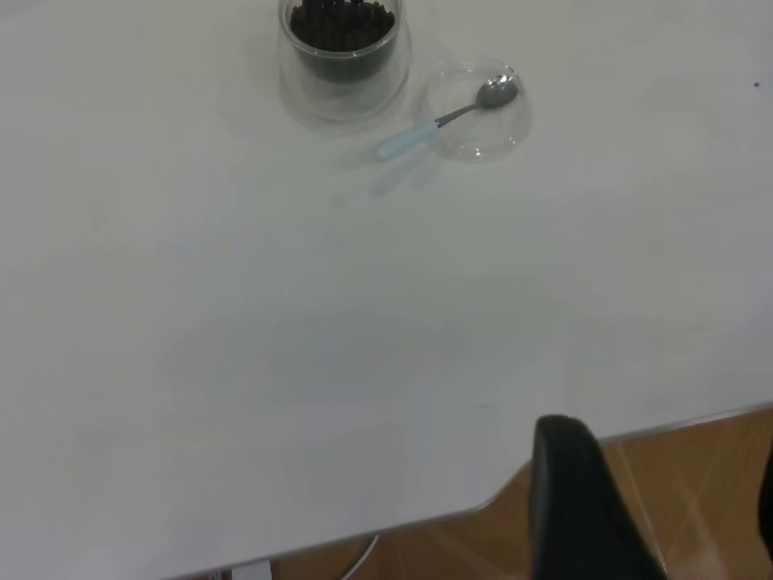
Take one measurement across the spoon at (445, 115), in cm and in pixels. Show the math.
Real size: about 11.8 cm
Edges: (377, 148), (515, 83)
Apparent size = sqrt((515 - 377)^2 + (148 - 83)^2) = 153 px
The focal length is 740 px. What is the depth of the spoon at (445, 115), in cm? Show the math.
Depth = focal length * real size / apparent size = 740 * 11.8 / 153 = 57.1 cm
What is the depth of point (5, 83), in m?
0.590
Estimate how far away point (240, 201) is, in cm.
54.6
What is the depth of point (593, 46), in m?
0.603
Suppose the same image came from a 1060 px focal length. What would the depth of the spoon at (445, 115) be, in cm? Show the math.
Depth = focal length * real size / apparent size = 1060 * 11.8 / 153 = 81.8 cm
